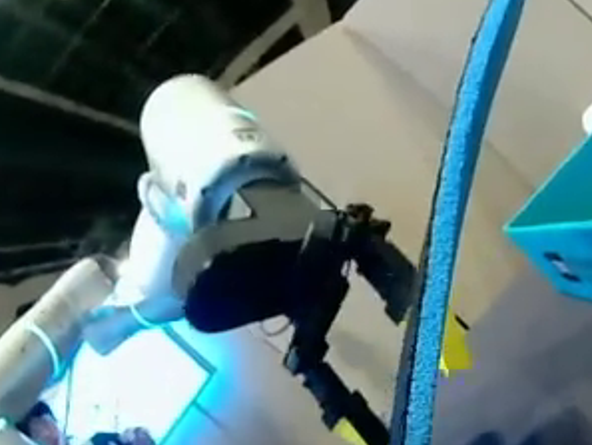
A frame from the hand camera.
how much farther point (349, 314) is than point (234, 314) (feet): 4.8
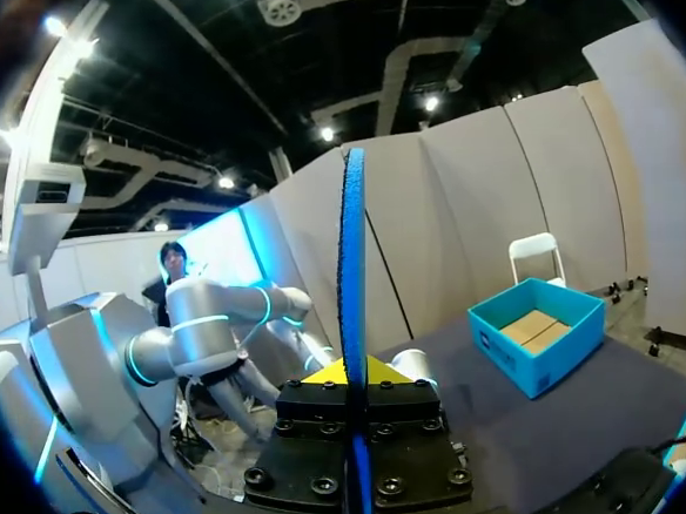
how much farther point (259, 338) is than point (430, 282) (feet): 0.9
